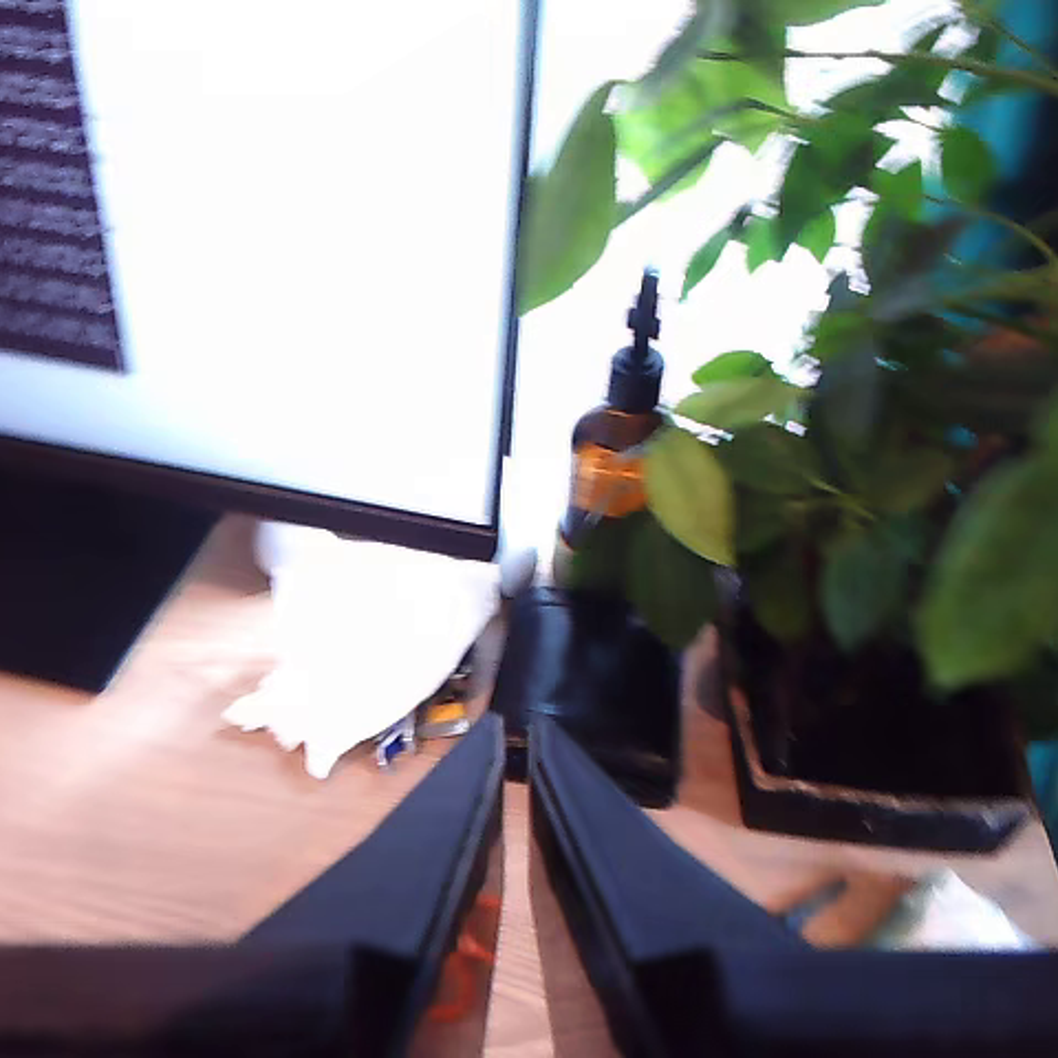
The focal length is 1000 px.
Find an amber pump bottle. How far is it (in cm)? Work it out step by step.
Pixel: (605, 494)
Edges: (595, 533), (652, 270)
Apparent size = sqrt((652 - 595)^2 + (533 - 270)^2) = 269 px
Real size: about 13.2 cm
Depth = focal length * real size / apparent size = 1000 * 13.2 / 269 = 49.1 cm
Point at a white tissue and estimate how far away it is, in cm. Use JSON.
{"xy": [375, 618], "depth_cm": 47.9}
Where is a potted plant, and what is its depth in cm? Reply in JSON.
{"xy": [992, 516], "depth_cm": 17.1}
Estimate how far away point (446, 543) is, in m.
0.418
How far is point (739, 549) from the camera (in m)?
0.368
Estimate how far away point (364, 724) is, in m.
0.467
